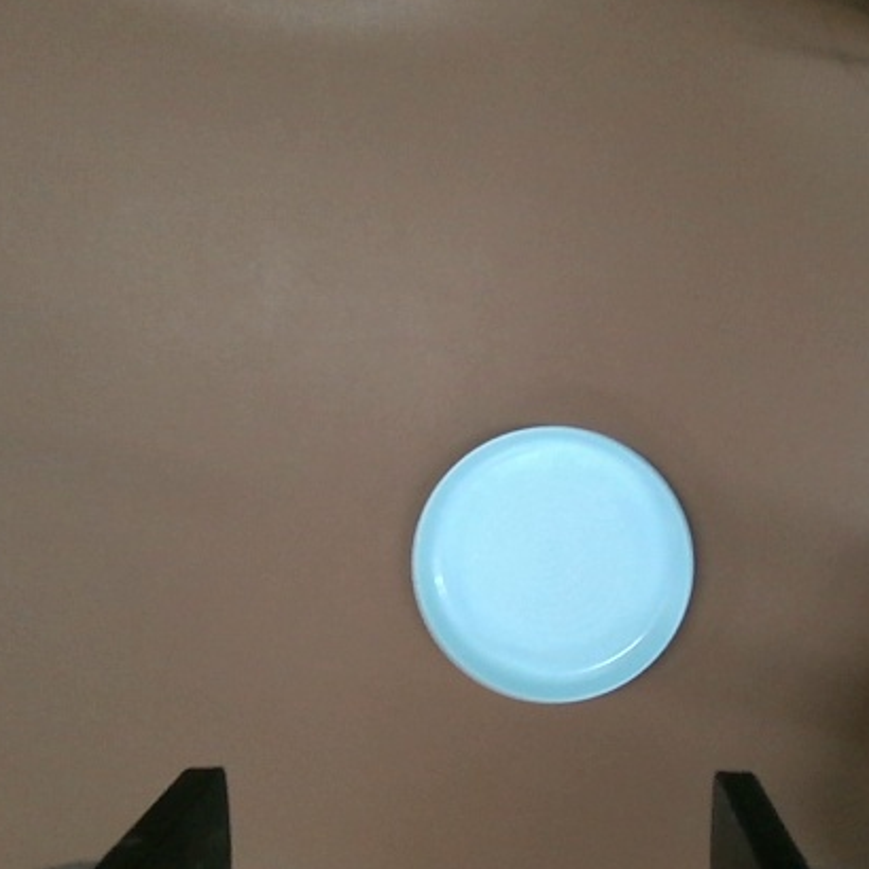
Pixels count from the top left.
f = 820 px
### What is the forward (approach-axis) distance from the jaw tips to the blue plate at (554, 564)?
15.7 inches.

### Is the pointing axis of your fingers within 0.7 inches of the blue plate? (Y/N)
N.

